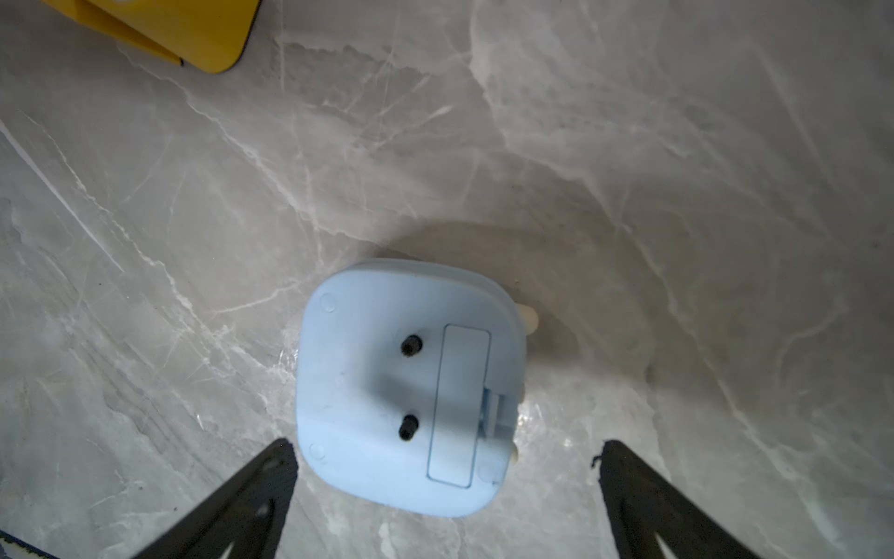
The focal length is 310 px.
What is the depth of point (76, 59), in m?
0.174
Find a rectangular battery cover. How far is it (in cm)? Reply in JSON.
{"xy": [467, 342], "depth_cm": 11.5}
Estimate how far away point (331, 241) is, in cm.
16.0
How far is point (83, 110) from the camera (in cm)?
17.7
